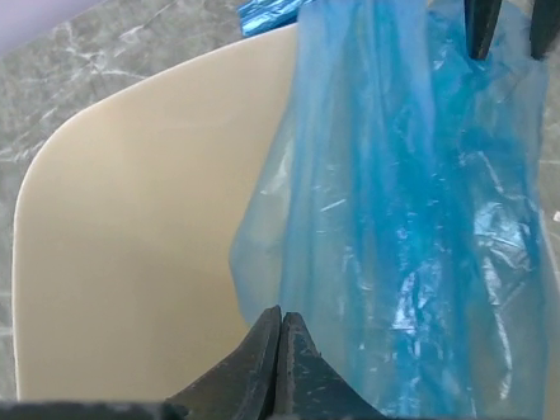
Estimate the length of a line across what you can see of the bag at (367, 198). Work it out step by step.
Actual size ≈ 10.2 cm
Endpoints: (253, 196), (538, 202)
Apparent size = √((538 − 253)² + (202 − 196)²) = 285 px
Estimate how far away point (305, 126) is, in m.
0.181
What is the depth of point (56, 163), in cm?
22.2
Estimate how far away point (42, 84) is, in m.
0.589
